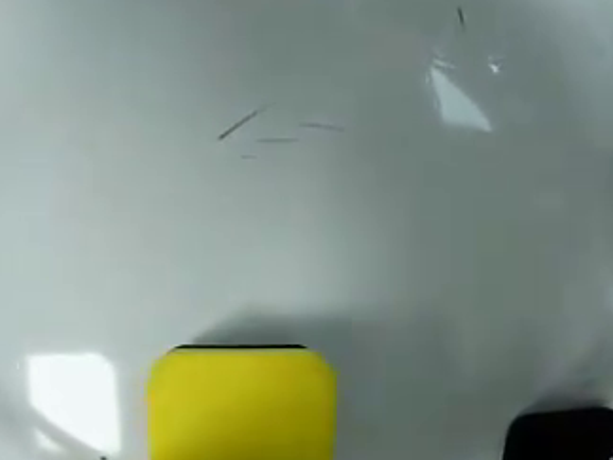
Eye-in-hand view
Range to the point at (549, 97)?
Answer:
17.0 cm.
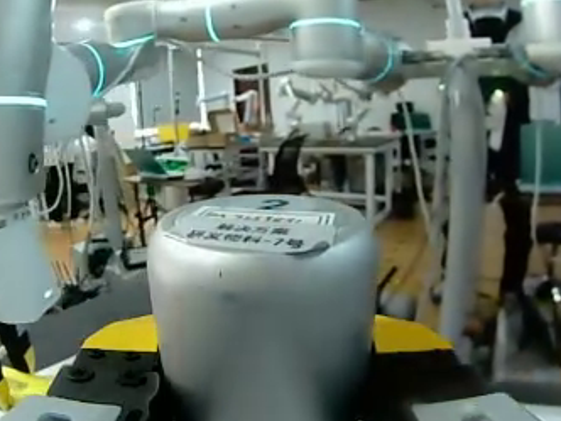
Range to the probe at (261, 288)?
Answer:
6.4 cm.
